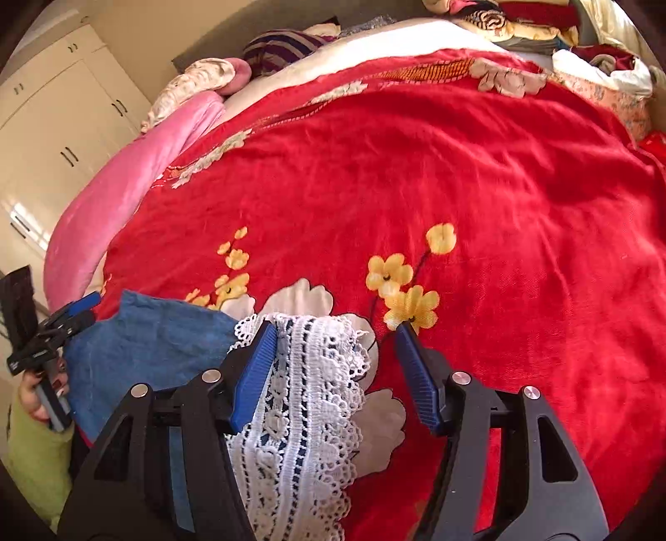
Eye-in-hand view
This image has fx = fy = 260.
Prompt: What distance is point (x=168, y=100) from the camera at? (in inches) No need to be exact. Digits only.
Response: 34

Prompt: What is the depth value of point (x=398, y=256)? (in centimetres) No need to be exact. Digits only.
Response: 13

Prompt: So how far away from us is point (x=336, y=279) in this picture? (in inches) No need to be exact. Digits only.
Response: 6

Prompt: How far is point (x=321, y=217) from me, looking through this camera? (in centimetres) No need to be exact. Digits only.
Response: 19

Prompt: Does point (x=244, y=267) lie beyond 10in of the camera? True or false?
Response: false

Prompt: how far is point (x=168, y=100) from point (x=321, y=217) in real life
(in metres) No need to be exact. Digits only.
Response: 1.28

